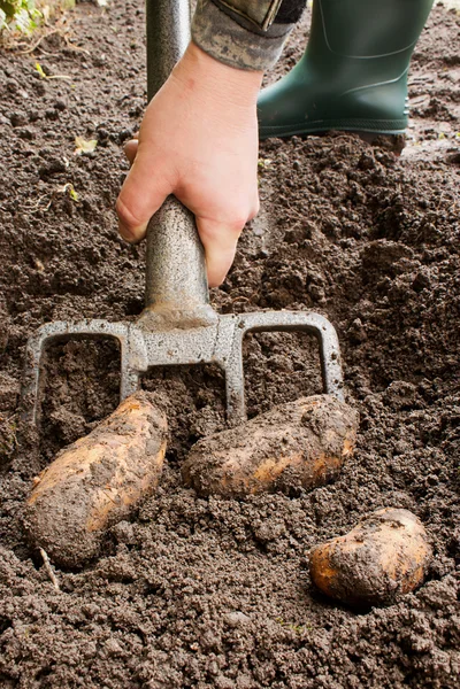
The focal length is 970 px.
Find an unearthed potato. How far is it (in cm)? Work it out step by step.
Position in the image: (98, 482)
Edge pixels: (43, 547), (158, 409)
Apparent size = √((158 - 43)² + (547 - 409)²) = 180 px
Actual size ≈ 9.7 cm
Depth = focal length · actual size / apparent size = 970 · 9.7 / 180 = 52.3 cm
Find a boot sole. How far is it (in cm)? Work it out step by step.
Position in the image: (336, 125)
Edge pixels: (259, 131), (406, 124)
Apparent size = √((406 - 259)² + (131 - 124)²) = 147 px
Actual size ≈ 13.4 cm
Depth = focal length · actual size / apparent size = 970 · 13.4 / 147 = 88.4 cm
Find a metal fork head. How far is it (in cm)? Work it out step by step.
Position in the image: (183, 350)
Edge pixels: (27, 360), (337, 343)
Apparent size = √((337 - 27)² + (360 - 343)²) = 310 px
Actual size ≈ 19.6 cm
Depth = focal length · actual size / apparent size = 970 · 19.6 / 310 = 61.3 cm
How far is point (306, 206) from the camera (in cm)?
79.1
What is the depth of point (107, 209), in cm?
77.4
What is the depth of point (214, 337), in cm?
61.8
